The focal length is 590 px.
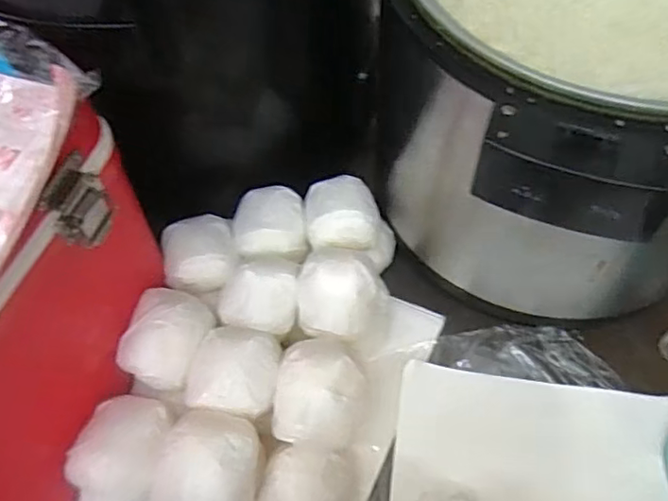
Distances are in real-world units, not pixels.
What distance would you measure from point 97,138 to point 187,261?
16.8cm

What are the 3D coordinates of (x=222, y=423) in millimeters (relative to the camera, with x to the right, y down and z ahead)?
(-87, 136, 464)

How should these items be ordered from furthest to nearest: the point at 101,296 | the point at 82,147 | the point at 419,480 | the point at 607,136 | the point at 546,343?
the point at 546,343 > the point at 419,480 > the point at 101,296 > the point at 82,147 > the point at 607,136

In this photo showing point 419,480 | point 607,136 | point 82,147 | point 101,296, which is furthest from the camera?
point 419,480

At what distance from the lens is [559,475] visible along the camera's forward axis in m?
0.523

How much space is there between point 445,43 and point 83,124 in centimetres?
25.2

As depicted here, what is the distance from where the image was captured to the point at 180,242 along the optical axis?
1.856 ft

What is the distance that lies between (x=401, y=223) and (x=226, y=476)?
0.999ft

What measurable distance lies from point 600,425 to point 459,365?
13.8 centimetres

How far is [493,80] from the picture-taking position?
0.382m

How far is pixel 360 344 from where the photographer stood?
529 millimetres

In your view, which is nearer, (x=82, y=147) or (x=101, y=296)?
(x=82, y=147)

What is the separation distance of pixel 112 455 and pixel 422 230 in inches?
13.64

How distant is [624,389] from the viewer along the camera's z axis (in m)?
0.560

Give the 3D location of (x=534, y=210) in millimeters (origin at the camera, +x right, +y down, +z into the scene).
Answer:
(128, -26, 371)

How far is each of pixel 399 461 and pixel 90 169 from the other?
35.8 cm

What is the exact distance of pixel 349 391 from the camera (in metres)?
0.480

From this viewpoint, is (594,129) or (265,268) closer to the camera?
(594,129)

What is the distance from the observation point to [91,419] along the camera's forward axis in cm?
48.0

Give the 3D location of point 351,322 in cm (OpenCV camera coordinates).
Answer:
(1.6, 6.4, 51.8)

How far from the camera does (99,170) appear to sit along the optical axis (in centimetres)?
41.7

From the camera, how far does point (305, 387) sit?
47.2 centimetres
